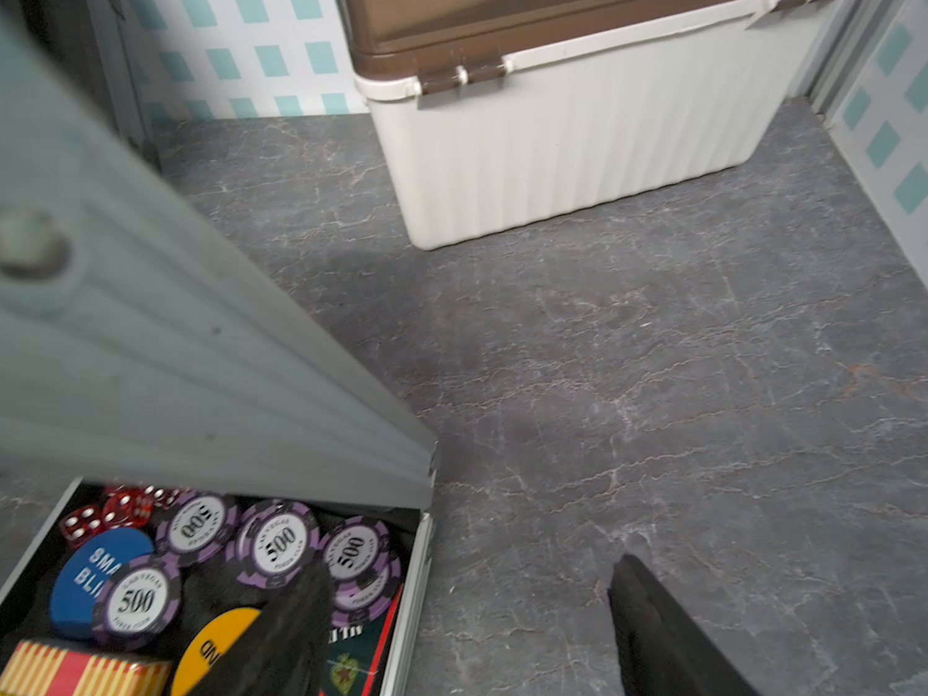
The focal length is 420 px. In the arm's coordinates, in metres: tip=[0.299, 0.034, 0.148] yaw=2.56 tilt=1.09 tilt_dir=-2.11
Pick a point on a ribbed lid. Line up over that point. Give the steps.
Ribbed lid: pixel (140, 358)
Going straight down, the gripper lands at: (491, 643)
Error right in the picture ~ -0.033 m
Error up in the picture ~ 0.013 m
Picture right, in the arm's axes = (cos(yaw), sin(yaw)) = (cos(2.56), sin(2.56)) = (-0.836, 0.549)
Picture up, in the arm's axes = (-sin(yaw), cos(yaw)) = (-0.549, -0.836)
Move = error right * picture right + error up * picture up = -0.033 * (-0.836, 0.549) + 0.013 * (-0.549, -0.836) = (0.020, -0.029) m
New position = tip + move = (0.299, 0.034) + (0.020, -0.029) = (0.319, 0.005) m
Length of the move = sqrt(0.020**2 + (-0.029)**2) = 0.035 m
Lined up already (within 0.02 m)? 0.035 >= 0.02, so no
